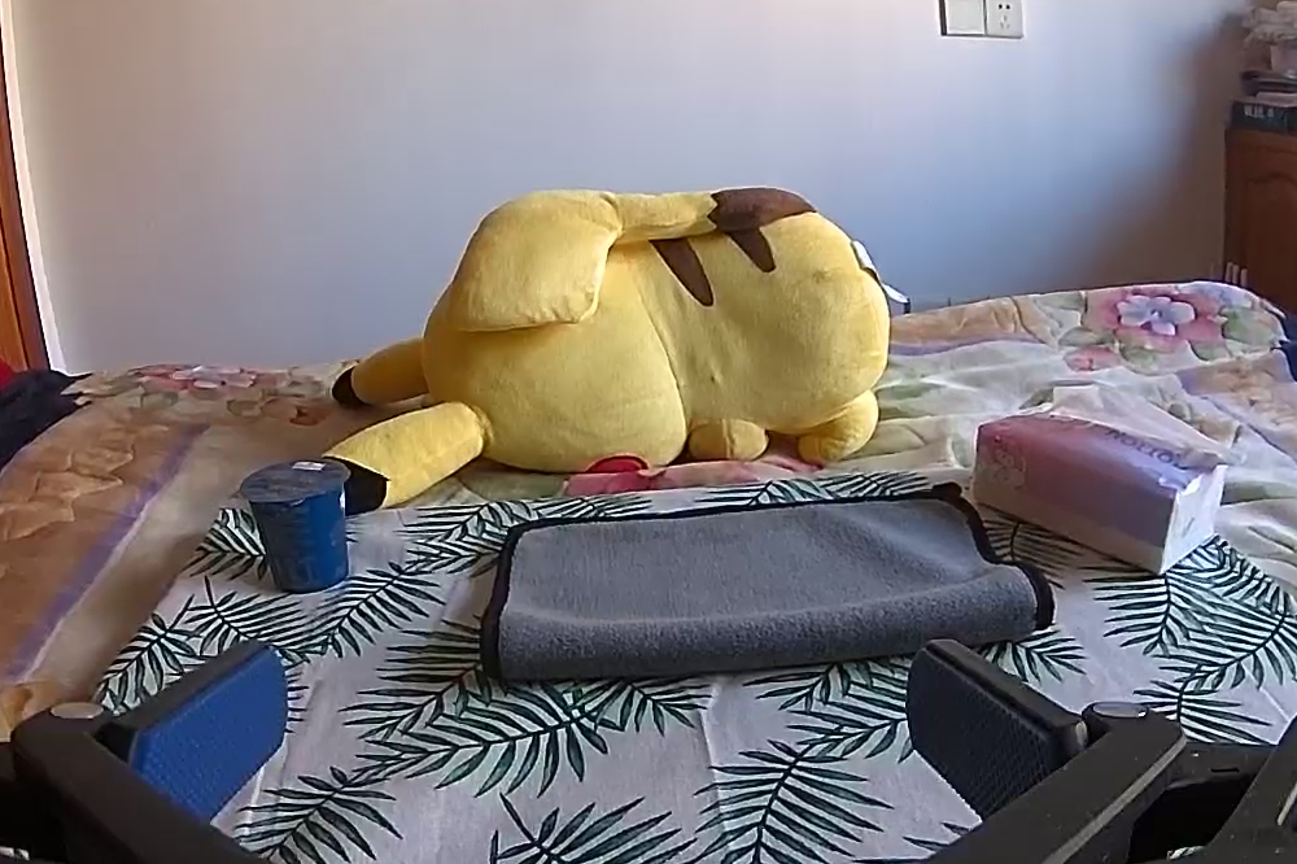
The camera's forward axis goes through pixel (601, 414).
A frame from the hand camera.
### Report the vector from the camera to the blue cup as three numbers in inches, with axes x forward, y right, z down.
(21.9, -7.2, 2.3)

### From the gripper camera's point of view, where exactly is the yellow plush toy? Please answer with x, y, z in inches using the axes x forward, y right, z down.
(30.4, 1.7, -3.0)

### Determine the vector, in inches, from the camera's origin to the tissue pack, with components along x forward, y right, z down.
(21.4, 12.1, 1.5)

